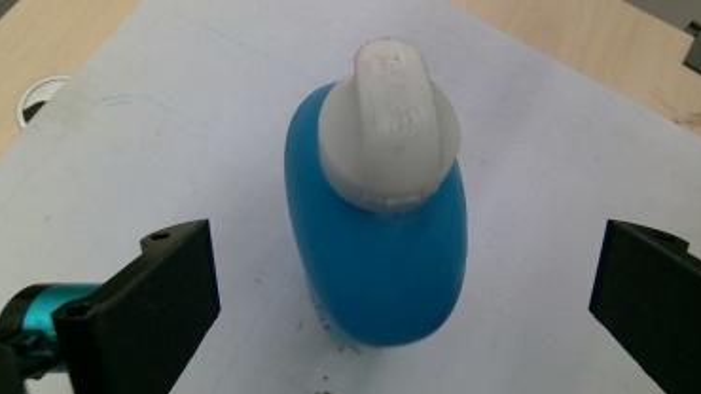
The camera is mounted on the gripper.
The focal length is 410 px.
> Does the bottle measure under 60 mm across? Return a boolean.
true
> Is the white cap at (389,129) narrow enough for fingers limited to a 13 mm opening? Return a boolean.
false
